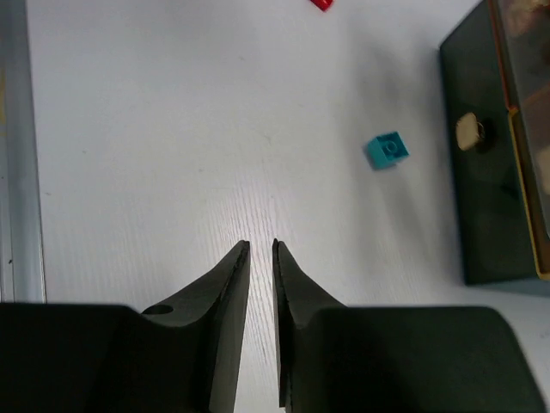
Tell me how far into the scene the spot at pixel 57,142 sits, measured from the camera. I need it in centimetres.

The z-distance from the camera to the spot at pixel 57,142 is 29.1 centimetres.

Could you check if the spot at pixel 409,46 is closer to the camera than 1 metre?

Yes.

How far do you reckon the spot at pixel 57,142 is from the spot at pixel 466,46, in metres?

In the real scene, the spot at pixel 57,142 and the spot at pixel 466,46 are separated by 0.461 metres, point to point.

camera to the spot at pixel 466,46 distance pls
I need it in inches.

From where the picture was taken, the spot at pixel 466,46 is about 16.0 inches away.

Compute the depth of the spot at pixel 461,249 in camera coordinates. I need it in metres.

The depth of the spot at pixel 461,249 is 0.367 metres.

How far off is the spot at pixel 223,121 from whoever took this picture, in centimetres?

The z-distance from the camera to the spot at pixel 223,121 is 34.1 centimetres.

